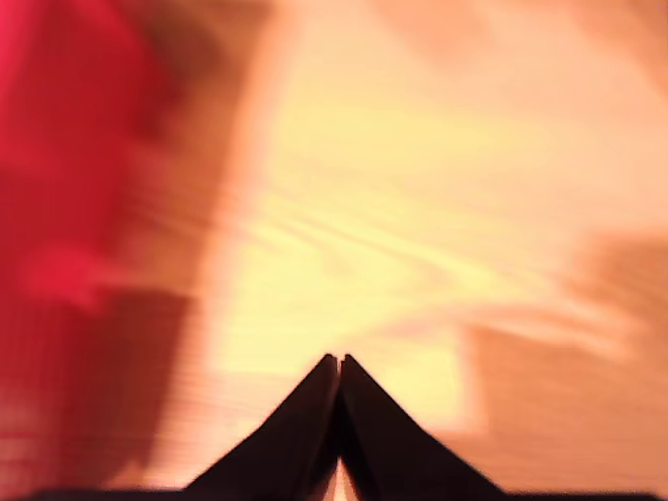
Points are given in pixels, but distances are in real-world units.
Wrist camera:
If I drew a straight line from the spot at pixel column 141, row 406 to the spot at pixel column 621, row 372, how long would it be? Roughly 191 millimeters in a straight line.
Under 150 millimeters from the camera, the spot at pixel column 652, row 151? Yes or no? no
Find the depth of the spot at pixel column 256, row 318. Roughly 256 millimeters.
